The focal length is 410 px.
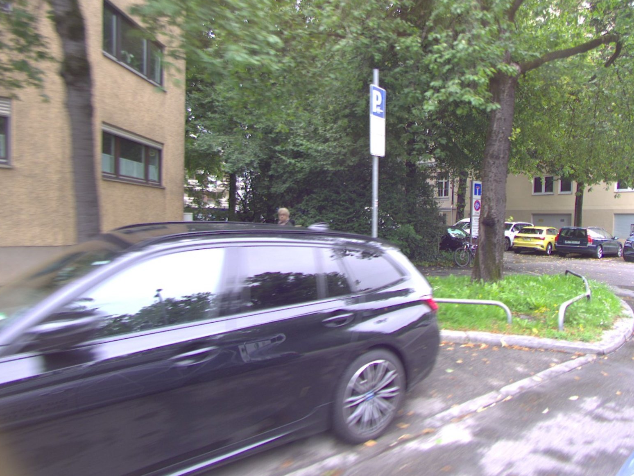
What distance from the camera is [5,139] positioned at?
802 centimetres

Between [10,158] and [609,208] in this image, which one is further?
[609,208]

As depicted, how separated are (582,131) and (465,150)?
3.95 metres

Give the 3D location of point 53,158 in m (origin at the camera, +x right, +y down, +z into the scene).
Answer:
(-5.26, -1.55, 8.37)

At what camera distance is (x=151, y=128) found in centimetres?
1159

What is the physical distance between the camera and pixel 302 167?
1345 cm

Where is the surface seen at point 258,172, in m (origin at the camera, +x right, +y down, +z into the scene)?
(-2.21, -2.39, 15.56)

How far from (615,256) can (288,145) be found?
53.0ft

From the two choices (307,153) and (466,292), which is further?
(307,153)

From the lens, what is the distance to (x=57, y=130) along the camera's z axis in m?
8.39

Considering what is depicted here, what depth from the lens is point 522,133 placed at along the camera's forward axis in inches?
531

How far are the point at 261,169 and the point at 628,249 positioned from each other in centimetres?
1573

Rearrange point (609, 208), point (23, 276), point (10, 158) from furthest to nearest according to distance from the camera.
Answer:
point (609, 208) → point (10, 158) → point (23, 276)

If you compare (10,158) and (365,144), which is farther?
(365,144)

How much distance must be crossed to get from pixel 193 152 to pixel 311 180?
17.9 feet

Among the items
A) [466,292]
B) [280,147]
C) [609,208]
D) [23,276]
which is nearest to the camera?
[23,276]

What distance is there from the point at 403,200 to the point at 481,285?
255 inches

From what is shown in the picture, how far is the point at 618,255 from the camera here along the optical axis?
19371mm

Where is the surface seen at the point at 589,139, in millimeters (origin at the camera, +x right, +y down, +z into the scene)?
(7995, -2780, 11511)

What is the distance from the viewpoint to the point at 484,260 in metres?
7.73

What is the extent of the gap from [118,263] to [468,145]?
1791 centimetres

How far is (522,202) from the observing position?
31063 mm

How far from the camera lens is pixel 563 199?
2867cm
